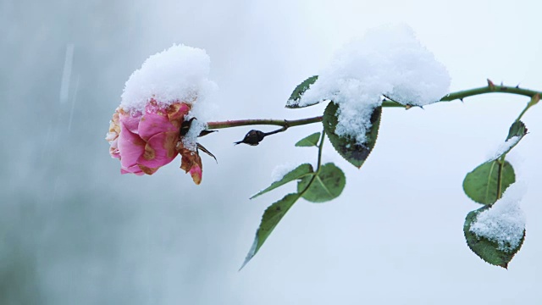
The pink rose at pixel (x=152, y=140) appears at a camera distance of 45.4 centimeters.
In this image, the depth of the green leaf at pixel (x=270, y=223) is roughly 40.1 centimeters.
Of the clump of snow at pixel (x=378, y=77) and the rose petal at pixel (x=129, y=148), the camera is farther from the rose petal.
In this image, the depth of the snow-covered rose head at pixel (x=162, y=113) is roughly 45.4 centimeters.
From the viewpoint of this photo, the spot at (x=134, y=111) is 46.4 centimeters away.
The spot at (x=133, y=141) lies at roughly 46.5 centimeters from the camera.
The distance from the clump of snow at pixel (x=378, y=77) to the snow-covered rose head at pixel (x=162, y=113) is 13.7 centimeters.
